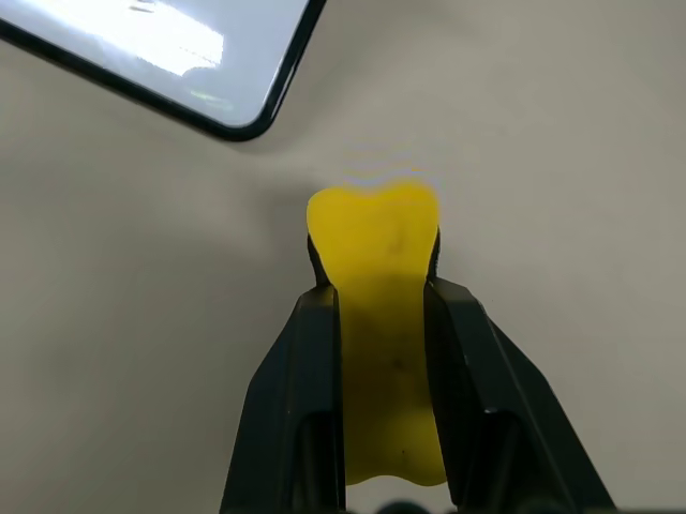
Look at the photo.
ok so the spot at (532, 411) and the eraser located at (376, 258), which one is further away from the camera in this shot The eraser located at (376, 258).
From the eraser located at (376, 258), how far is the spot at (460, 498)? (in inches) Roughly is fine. 2 in.
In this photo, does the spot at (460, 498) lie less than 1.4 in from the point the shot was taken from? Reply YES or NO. NO.
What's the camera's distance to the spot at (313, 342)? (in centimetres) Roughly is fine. 7 cm.
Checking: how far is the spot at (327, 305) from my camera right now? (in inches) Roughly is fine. 3 in.
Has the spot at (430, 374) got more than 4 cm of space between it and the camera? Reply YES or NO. YES.
